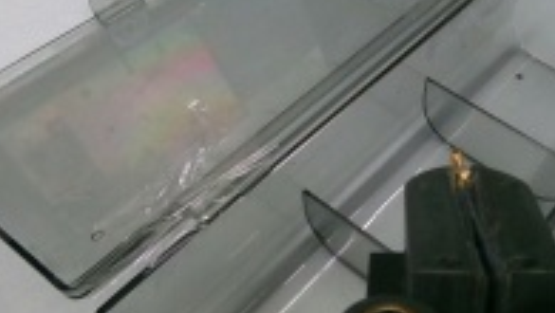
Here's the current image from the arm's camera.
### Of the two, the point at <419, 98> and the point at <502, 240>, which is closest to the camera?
the point at <502, 240>

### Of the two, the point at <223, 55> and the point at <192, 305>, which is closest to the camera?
the point at <192, 305>

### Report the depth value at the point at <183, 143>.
189 mm

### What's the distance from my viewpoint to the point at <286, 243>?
184 mm

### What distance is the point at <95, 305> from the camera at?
190 mm

